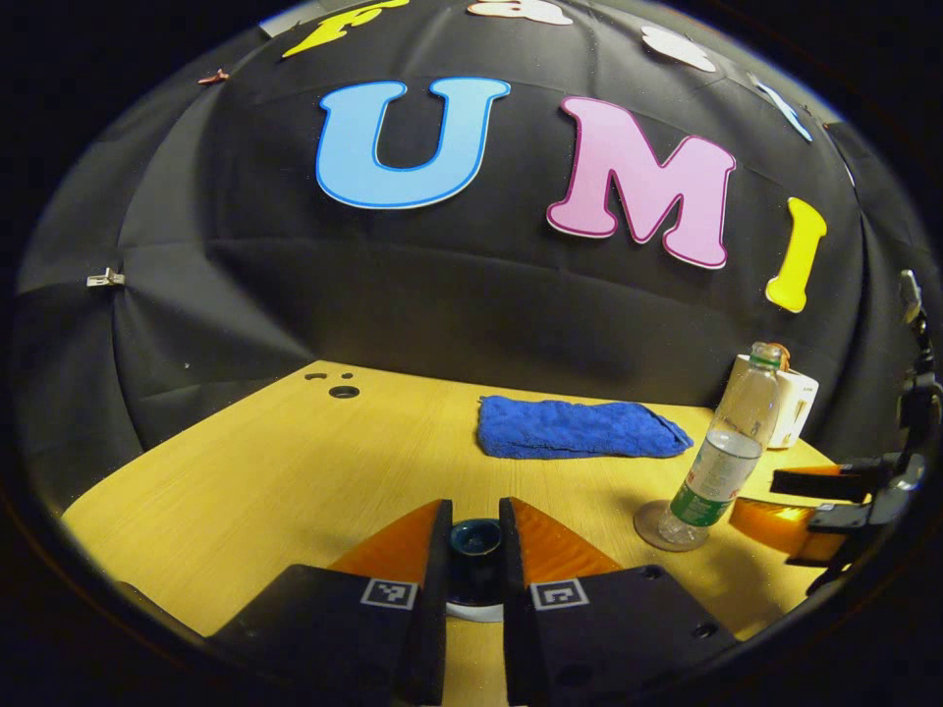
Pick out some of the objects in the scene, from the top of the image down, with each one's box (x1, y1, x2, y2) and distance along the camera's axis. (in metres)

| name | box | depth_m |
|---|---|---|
| blue letter U | [316, 78, 510, 209] | 0.405 |
| pink letter M | [547, 97, 736, 269] | 0.354 |
| blue cloth | [477, 396, 693, 459] | 0.402 |

